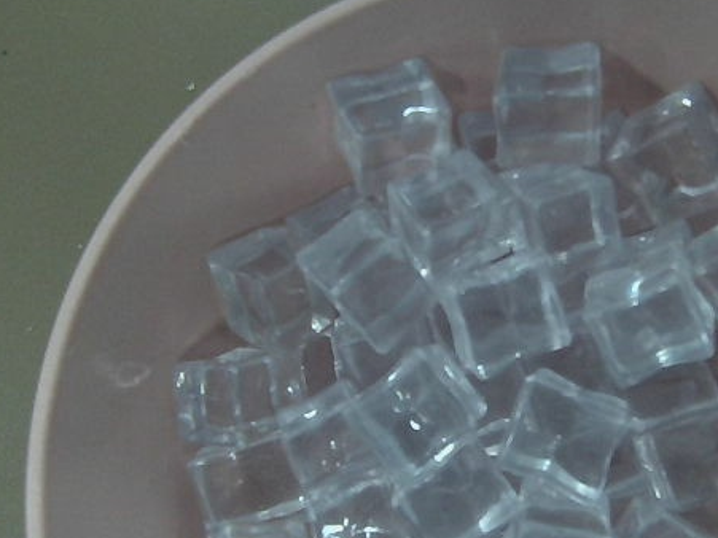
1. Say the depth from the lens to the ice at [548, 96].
16.9 centimeters
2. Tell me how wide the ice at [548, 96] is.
2.4 centimeters
